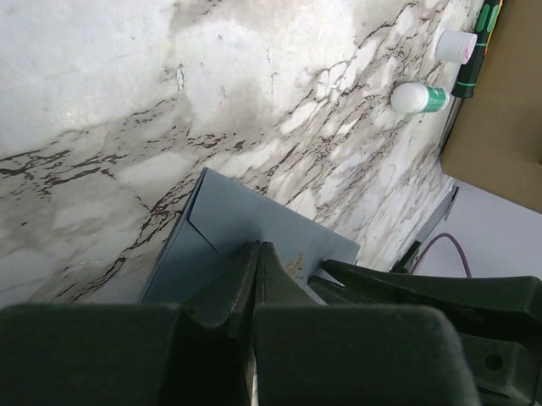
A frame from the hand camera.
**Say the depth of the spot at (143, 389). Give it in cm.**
2.9

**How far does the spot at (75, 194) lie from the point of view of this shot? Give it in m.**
0.078

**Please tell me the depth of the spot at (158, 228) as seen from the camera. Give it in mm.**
104

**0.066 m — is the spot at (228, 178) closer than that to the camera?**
No

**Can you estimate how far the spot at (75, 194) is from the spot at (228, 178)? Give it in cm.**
5.1

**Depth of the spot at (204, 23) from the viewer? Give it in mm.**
86

